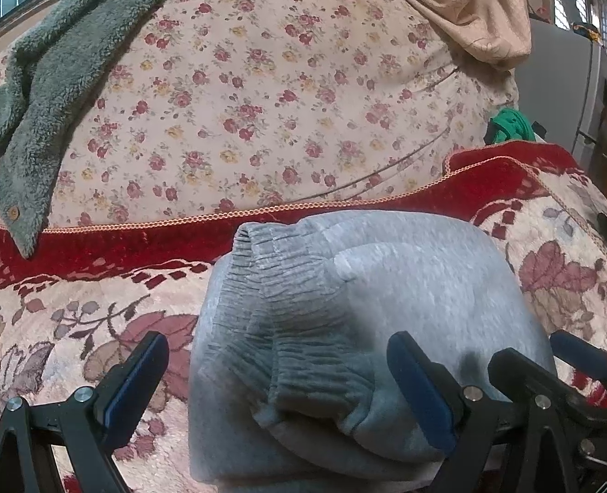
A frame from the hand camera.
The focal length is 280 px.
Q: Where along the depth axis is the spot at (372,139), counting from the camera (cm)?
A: I'd say 46.9cm.
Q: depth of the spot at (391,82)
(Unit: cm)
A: 47.9cm from the camera.
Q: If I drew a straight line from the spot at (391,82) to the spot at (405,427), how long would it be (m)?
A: roughly 0.573m
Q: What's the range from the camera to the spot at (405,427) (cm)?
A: 10.4cm from the camera.
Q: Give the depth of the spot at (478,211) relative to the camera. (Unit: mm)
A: I'd estimate 416mm.
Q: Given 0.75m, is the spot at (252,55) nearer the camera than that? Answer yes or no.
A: yes
